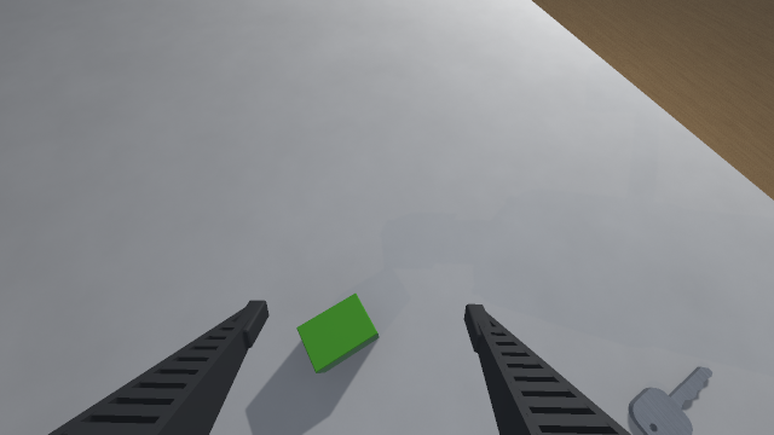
how far ahead of the gripper tips is the block along its axis
A rough figure will do. Answer in a sentence.
Answer: It's 2 cm.
do i go right to grab point [243, 301]?
Answer: No.
Current distance from fingertips to the key? A rough figure will do. Answer in a sentence.
Answer: The key is 18 cm away.
Should the end effector go left or right so it's aligned with the block? Tell me briefly.
Answer: Looks like left.
How far in front of the tool tip does point [243, 301] sit along the gripper's axis, ignoring sideways offset? A rough figure will do. Tell me briefly.
Answer: Around 6 cm forward.
How far apart are the jaw tips and point [166, 202]? A rough figure will do. Tell me briefly.
Answer: Roughly 21 cm.
What tool-frame translation puts the tip on point [219, 320]? A rough figure will do. Answer in a sentence.
Answer: Head 10 cm left, 5 cm down and 5 cm forward.
